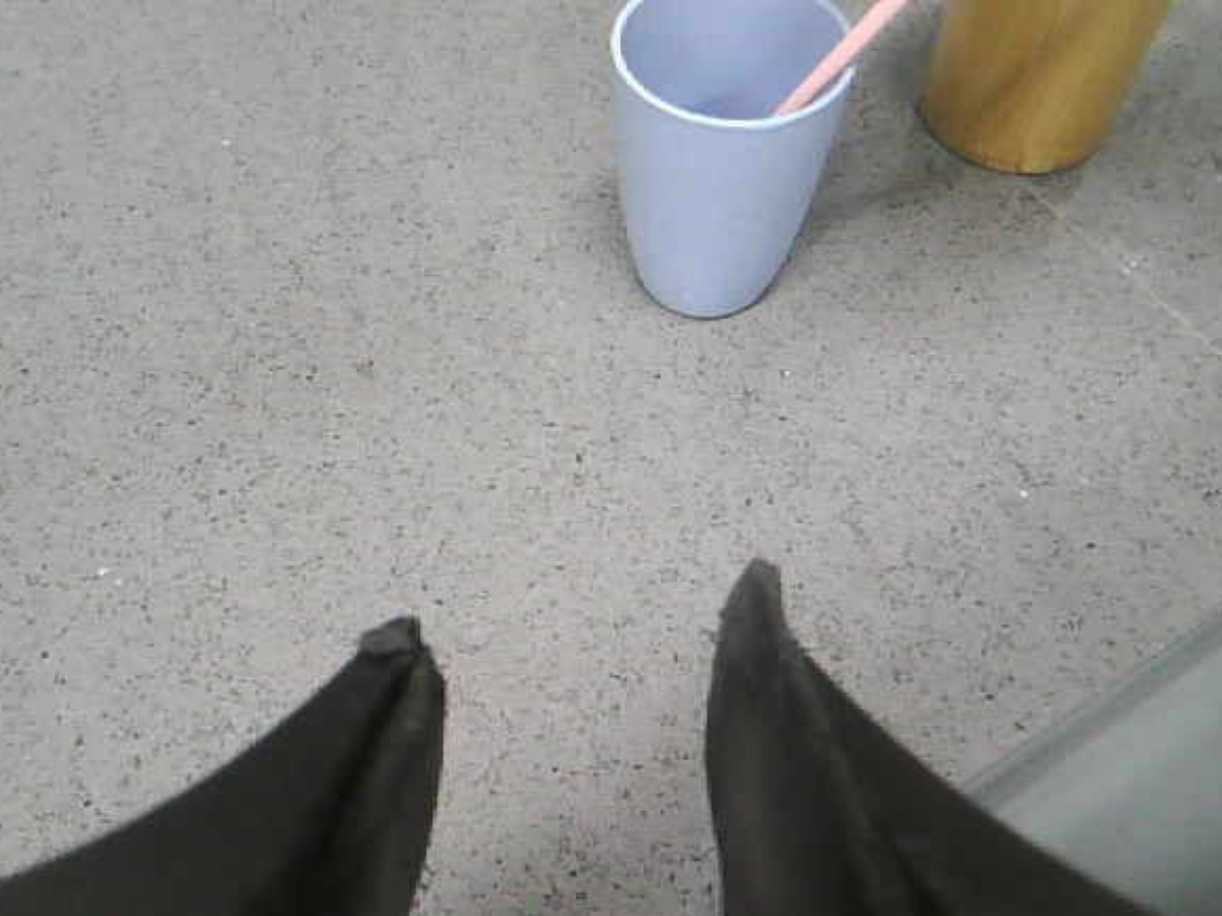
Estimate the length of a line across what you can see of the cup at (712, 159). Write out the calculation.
True size ~ 6.9 cm
Edges: (617, 159), (826, 159)
Size in the image = 826 - 617 = 209 px
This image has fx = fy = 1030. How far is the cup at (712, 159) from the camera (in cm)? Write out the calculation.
Distance from the camera = focal length * true size / size in the image = 1030 * 6.9 / 209 = 34.0 cm
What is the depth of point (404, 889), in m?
0.10
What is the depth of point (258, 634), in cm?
33.6
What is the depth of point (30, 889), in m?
0.07
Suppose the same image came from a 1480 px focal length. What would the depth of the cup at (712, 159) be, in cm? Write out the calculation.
Distance from the camera = focal length * true size / size in the image = 1480 * 6.9 / 209 = 48.9 cm
